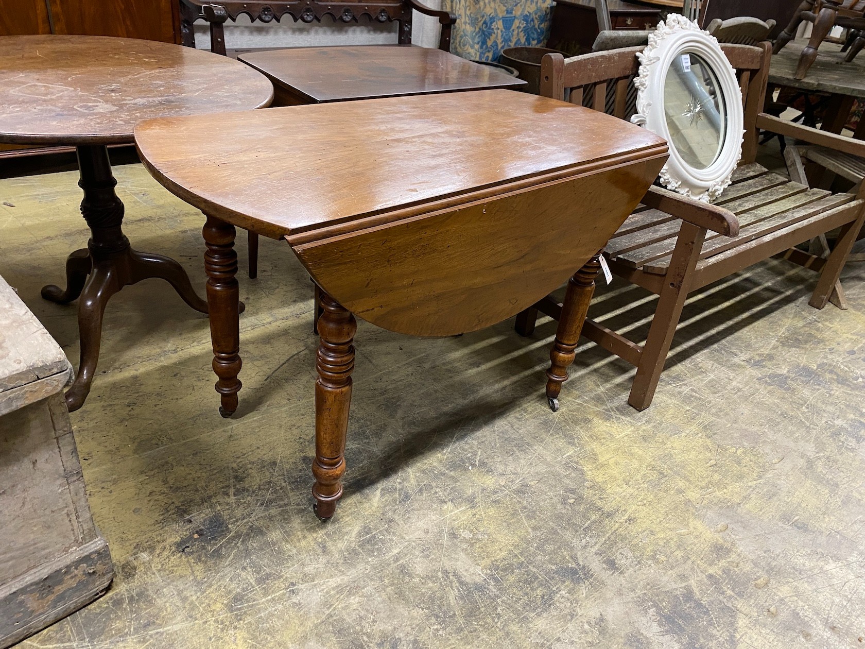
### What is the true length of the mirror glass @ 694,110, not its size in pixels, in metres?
0.364 m

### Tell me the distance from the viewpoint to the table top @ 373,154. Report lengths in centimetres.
188.7 cm

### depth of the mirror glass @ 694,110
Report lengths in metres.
2.683 m

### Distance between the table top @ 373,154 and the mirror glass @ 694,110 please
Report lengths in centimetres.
128.4 cm

